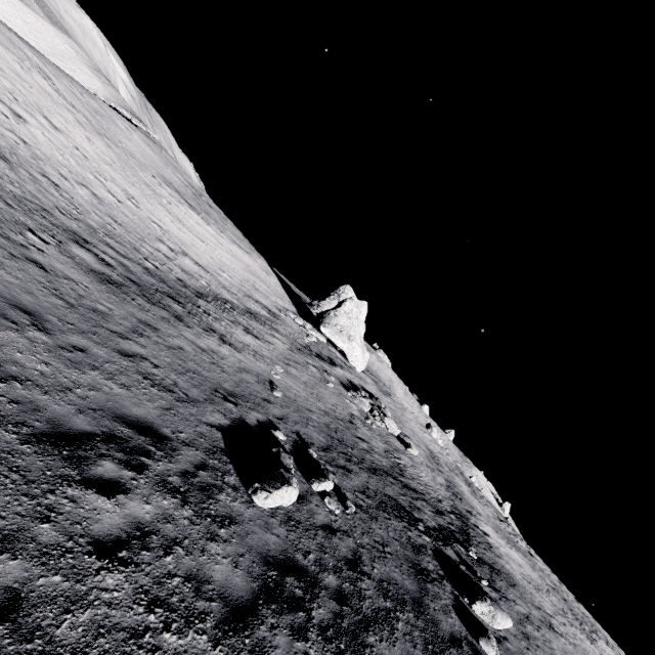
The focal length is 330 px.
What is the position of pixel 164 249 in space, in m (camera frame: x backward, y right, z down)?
(-20.38, -10.16, -4.87)

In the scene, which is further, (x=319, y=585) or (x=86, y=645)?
(x=319, y=585)

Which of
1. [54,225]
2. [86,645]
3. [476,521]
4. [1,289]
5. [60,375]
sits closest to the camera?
[86,645]

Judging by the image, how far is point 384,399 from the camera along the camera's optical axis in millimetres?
31656

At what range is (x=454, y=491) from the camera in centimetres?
2159

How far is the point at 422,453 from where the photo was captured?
78.0 feet

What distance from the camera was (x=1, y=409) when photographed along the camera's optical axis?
536 cm

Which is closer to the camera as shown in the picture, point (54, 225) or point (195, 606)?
point (195, 606)

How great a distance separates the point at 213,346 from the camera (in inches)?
570

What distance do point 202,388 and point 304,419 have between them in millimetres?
5300

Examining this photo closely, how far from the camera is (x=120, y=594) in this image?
4.35 m

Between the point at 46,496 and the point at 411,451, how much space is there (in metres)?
19.4

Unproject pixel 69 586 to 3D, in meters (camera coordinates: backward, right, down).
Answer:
(-4.04, -3.19, 3.20)

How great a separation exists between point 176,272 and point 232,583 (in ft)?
54.5

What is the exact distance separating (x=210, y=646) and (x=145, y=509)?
2.26 m

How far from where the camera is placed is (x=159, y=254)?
18984 mm

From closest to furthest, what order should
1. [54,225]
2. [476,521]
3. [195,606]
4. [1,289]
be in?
[195,606], [1,289], [54,225], [476,521]

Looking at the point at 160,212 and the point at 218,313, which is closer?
the point at 218,313

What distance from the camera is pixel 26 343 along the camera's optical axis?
6.94 m

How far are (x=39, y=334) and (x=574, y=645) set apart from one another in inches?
921

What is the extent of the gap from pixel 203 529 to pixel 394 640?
16.1 ft

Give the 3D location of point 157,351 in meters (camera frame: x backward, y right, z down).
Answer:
(-10.78, -5.61, 0.79)

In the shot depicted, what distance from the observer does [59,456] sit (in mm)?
5367
